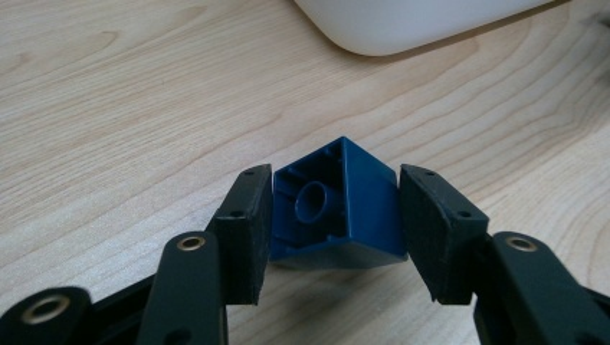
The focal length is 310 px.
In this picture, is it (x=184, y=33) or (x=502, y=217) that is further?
(x=184, y=33)

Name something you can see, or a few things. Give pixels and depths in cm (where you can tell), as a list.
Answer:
- dark blue brick (338, 206)
- wooden table (108, 94): 14.7 cm

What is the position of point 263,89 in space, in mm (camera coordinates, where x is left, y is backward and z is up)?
(20, -154, 41)

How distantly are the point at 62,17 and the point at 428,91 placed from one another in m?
0.202

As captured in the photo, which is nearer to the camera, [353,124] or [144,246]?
[144,246]

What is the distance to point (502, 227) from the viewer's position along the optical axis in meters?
0.125

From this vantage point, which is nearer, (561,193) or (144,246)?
(144,246)

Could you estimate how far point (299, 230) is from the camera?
0.093m

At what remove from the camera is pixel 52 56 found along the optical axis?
0.513 ft

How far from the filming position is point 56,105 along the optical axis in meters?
0.141

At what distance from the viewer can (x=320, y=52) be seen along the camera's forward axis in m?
0.171

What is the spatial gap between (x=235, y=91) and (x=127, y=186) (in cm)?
6.5

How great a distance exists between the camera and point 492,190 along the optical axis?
0.133 m

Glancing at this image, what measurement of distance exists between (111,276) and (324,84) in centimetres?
12.3

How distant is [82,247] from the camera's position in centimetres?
11.1

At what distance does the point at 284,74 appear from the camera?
160 mm

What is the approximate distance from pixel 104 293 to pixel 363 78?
14.5 centimetres

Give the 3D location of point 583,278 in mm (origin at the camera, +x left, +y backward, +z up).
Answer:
(-105, -117, -40)
